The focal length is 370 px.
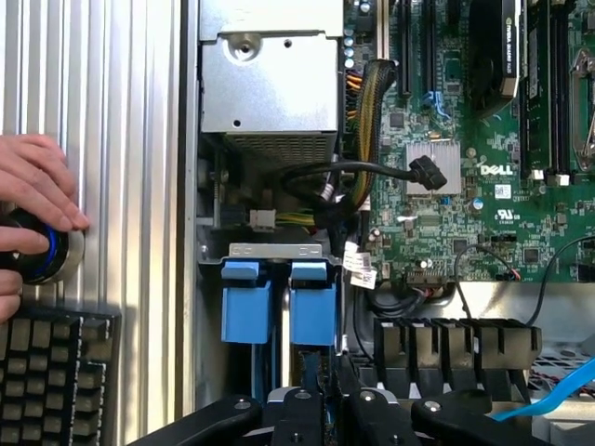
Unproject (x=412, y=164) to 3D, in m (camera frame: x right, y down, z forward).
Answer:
(0.075, -0.041, 0.238)

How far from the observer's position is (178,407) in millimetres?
158

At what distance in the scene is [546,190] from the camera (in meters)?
0.300

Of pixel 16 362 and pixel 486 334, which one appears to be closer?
pixel 486 334

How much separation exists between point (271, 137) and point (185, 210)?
52 millimetres

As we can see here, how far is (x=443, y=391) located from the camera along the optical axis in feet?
0.727

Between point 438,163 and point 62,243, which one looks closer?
point 438,163

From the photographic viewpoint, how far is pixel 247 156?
0.208 m

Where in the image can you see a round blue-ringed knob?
(46, 255)

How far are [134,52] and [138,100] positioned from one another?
0.047 metres

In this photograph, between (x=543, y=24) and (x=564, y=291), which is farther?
(x=564, y=291)

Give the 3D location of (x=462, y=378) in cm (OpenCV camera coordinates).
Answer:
(10.3, 9.4, 22.4)

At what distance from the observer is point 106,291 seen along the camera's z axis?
0.338m

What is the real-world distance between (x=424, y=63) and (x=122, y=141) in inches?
11.04

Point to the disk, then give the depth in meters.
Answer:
(313, 315), 0.171 meters

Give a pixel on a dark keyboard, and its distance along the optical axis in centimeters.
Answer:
(56, 372), 29.9 centimeters

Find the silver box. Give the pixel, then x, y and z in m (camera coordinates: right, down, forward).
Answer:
(270, 85), at (-0.012, -0.065, 0.165)

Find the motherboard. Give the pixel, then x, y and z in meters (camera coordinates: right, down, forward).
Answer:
(465, 186), at (0.140, -0.034, 0.304)

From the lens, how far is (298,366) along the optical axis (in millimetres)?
177

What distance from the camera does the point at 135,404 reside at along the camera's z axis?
333 mm

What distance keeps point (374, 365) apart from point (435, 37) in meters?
0.267

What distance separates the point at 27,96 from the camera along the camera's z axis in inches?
13.69
